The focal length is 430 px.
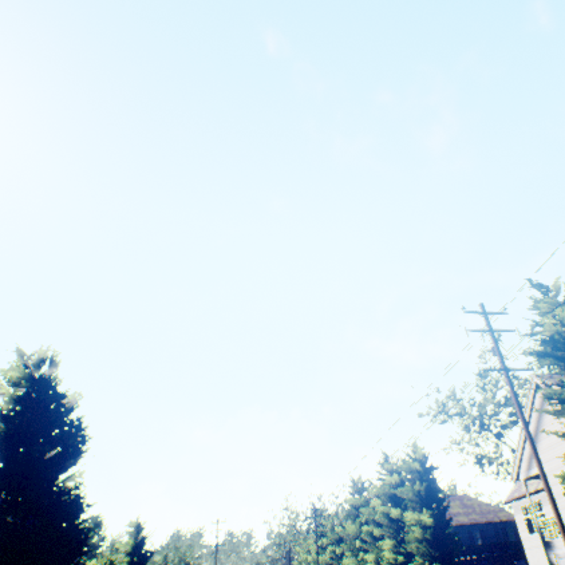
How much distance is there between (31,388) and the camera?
2323cm

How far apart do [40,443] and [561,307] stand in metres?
23.9

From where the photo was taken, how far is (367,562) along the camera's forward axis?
35613 mm

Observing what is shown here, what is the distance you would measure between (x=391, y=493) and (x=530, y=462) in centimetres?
1231

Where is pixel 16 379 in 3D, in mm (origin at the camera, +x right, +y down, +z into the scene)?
(-12898, 4856, 22939)

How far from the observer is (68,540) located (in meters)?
19.4

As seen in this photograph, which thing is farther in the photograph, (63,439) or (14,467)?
(63,439)

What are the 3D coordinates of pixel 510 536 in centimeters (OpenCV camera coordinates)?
(3329, 3671, 5858)

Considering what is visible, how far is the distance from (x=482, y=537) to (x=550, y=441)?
42.7m

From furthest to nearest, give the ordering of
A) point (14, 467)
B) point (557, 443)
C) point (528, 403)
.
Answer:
point (528, 403) → point (557, 443) → point (14, 467)

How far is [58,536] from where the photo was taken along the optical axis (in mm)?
19414

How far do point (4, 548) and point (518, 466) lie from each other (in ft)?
85.8

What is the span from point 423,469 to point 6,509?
2399cm

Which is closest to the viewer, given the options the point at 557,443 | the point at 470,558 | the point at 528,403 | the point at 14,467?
the point at 14,467

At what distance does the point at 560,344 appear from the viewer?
1462 cm

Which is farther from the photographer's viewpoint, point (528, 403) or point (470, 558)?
point (470, 558)

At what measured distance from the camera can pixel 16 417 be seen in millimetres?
21114

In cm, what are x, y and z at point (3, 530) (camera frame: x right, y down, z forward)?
(-1116, 1018, 1898)

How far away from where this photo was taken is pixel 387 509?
32657 millimetres

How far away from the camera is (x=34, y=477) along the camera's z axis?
20.4 metres

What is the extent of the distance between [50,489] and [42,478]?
76cm

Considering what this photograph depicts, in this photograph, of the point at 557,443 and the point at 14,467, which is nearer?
the point at 14,467

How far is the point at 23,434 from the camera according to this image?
20.6 metres
